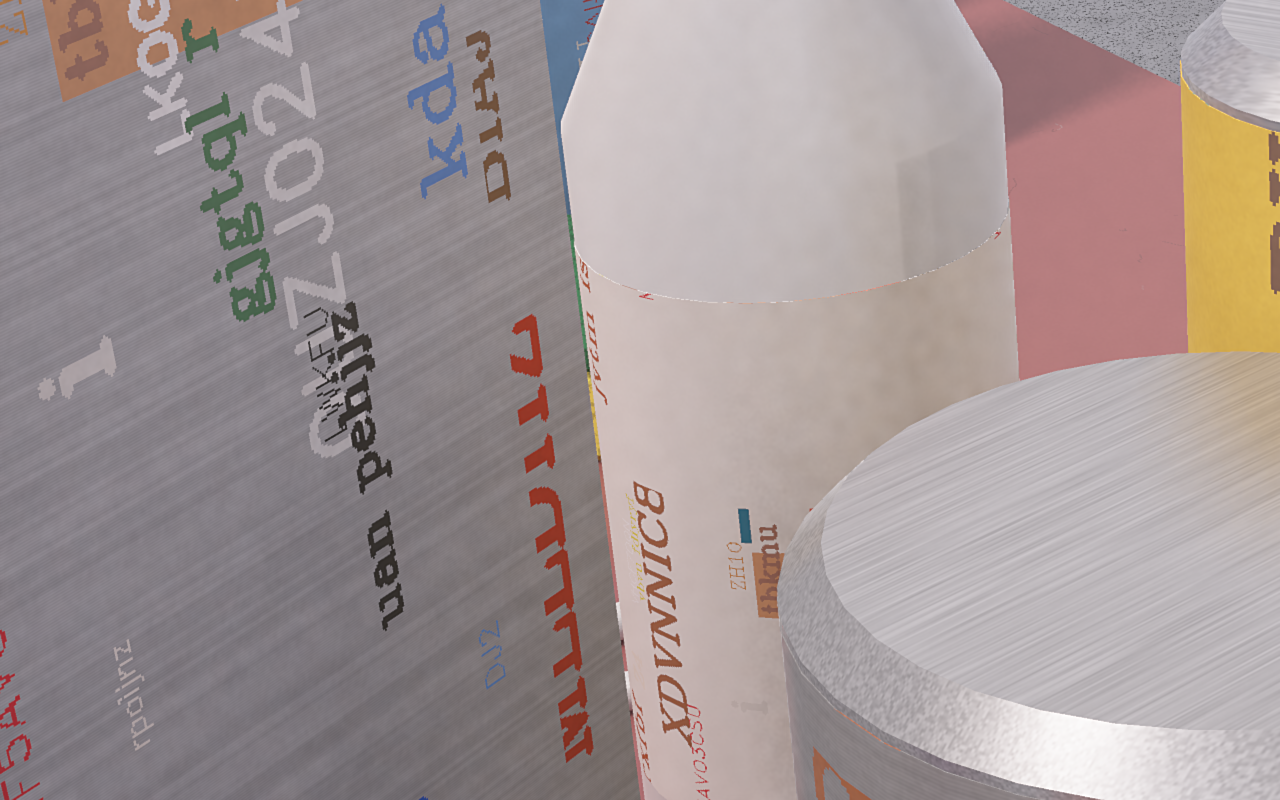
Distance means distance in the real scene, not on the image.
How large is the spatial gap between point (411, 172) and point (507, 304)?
0.78 inches

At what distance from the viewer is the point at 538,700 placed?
0.284 metres

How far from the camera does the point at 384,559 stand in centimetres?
26.1

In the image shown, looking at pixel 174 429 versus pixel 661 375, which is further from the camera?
pixel 661 375

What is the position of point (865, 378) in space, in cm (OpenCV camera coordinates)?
(2.7, -0.3, 33.7)

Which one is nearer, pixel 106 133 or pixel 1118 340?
pixel 106 133

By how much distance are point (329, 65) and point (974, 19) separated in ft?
1.614

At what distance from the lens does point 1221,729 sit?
203mm

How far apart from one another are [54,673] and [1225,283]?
117 millimetres

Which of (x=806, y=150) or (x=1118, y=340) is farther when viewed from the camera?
(x=1118, y=340)

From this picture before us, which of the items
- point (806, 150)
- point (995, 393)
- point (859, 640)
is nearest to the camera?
point (859, 640)

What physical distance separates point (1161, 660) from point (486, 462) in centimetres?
8.0

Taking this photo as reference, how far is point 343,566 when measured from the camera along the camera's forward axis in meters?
0.257

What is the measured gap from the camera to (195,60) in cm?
23.1

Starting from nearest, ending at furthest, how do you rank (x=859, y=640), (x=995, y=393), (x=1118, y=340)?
(x=859, y=640)
(x=995, y=393)
(x=1118, y=340)

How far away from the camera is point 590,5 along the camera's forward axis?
1.841ft

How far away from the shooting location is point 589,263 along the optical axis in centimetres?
34.8

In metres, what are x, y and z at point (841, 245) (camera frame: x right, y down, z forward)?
(0.024, -0.018, 0.330)

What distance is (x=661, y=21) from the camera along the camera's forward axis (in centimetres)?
33.1

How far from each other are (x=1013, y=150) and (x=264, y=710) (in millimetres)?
403

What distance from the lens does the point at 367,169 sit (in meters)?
0.250

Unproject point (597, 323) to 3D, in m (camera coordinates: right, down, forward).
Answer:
(-0.005, -0.010, 0.351)
